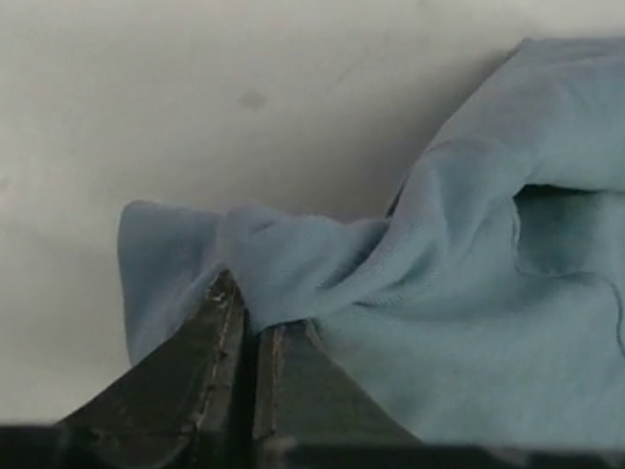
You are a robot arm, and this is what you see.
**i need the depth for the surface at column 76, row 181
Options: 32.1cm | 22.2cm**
32.1cm

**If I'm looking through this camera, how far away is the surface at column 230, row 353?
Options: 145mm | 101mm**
101mm

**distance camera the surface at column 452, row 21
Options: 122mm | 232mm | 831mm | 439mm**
439mm

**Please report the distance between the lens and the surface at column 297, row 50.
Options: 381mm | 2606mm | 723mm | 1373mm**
381mm

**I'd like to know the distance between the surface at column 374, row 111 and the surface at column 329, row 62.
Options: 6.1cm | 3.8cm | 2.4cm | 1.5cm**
3.8cm

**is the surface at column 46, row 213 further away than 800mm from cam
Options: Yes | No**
No

